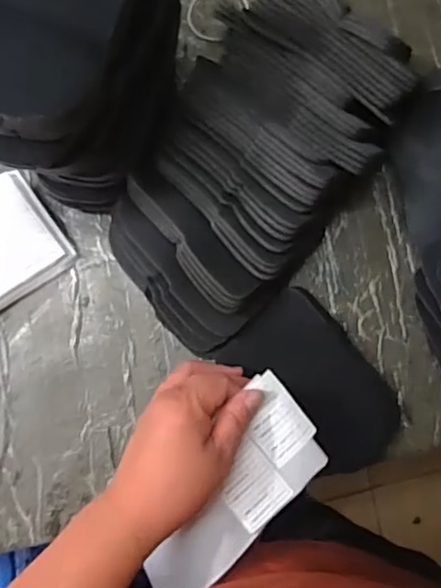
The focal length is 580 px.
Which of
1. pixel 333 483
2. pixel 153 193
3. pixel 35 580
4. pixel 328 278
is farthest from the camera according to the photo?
pixel 333 483

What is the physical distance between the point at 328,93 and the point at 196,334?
223 mm

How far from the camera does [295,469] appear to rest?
1.378 ft

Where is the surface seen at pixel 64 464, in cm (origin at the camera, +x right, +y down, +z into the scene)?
(-12.7, 14.0, 49.9)

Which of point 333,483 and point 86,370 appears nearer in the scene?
point 86,370

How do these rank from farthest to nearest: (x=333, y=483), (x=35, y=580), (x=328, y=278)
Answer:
(x=333, y=483) > (x=328, y=278) > (x=35, y=580)

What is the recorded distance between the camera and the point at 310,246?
1.701 ft

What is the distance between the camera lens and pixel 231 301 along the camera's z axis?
17.91 inches

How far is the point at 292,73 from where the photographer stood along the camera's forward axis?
1.445ft

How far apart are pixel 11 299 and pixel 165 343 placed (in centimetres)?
13.1

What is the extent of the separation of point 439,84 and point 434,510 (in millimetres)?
1032

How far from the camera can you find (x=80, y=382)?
20.02 inches

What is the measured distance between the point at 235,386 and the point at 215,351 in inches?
3.18

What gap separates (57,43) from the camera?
32.8 cm

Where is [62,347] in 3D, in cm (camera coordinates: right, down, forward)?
(-13.2, 4.5, 51.1)

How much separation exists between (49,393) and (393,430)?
29.4 cm

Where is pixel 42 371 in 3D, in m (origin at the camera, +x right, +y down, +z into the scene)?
(-0.147, 0.064, 0.507)

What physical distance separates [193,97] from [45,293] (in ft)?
0.685

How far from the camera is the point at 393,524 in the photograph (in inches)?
49.17

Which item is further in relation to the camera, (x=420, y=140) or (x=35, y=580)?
(x=420, y=140)

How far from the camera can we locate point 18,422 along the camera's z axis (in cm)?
50.5

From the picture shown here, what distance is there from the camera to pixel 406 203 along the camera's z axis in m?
0.514
